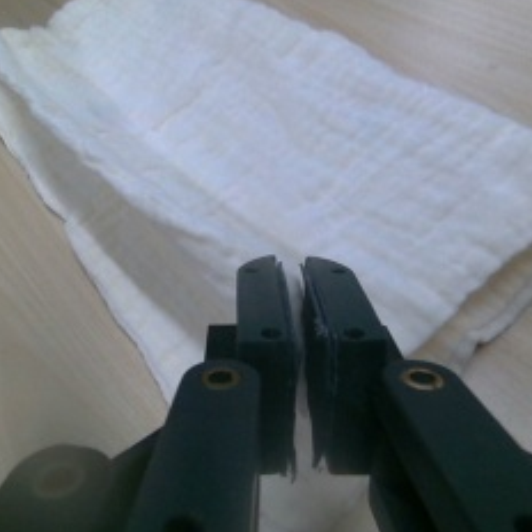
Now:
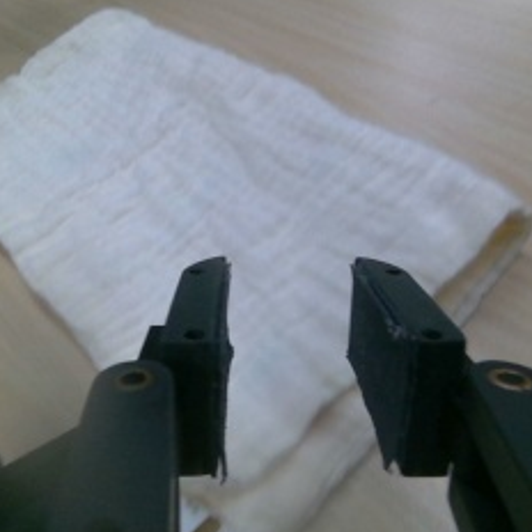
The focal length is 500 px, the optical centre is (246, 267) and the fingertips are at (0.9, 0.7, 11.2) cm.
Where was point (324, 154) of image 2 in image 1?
[375, 116]
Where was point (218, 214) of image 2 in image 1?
[256, 177]
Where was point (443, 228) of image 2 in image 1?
[513, 196]
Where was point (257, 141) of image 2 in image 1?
[301, 100]
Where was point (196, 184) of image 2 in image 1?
[232, 146]
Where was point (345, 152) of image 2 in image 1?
[399, 114]
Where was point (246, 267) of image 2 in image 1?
[283, 230]
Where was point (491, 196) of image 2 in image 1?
out of view
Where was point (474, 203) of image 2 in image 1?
out of view
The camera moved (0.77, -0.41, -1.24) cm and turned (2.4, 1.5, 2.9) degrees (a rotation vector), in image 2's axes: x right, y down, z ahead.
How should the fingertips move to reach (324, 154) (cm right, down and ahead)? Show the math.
In image 1: (375, 116)
Lens distortion: small
With the camera's turn undone = (375, 116) rotated by (-2.4, -1.5, -2.9) degrees = (353, 134)
Disparity in x = 353 - 324 = 29 px
Pixels from centre = 353 - 246 = 107 px
Depth = (focal length * move right - pixels from centre * move ahead) / disparity = (500 * 0.77 - 107 * (-1.24)) / 29 = (385 - (-132.68)) / 29 = 517.68 / 29 = 17.9 cm
Right of the camera = (x - centre x) * depth / focal length = (324 - 246) * 17.9 / 500 = 2.8 cm
Down from the camera = (y - centre y) * depth / focal length = (154 - 267) * 17.9 / 500 = -4.0 cm
From the fingertips = (right, down, depth) - fingertips = (2.8, -4.0, 17.9) - (0.9, 0.7, 11.2) = (1.9, -4.7, 6.7) cm
Between the fingers? no
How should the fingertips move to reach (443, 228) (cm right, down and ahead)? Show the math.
In image 1: (513, 196)
Lens distortion: small
With the camera's turn undone = (513, 196) rotated by (-2.4, -1.5, -2.9) degrees = (492, 205)
Disparity in x = 492 - 443 = 49 px
Pixels from centre = 492 - 246 = 246 px
Depth = (focal length * move right - pixels from centre * move ahead) / disparity = (500 * 0.77 - 246 * (-1.24)) / 49 = (385 - (-305.04)) / 49 = 690.04 / 49 = 14.1 cm
Right of the camera = (x - centre x) * depth / focal length = (443 - 246) * 14.1 / 500 = 5.6 cm
Down from the camera = (y - centre y) * depth / focal length = (228 - 267) * 14.1 / 500 = -1.1 cm
From the fingertips = (right, down, depth) - fingertips = (5.6, -1.1, 14.1) - (0.9, 0.7, 11.2) = (4.7, -1.8, 2.9) cm
Between the fingers? no
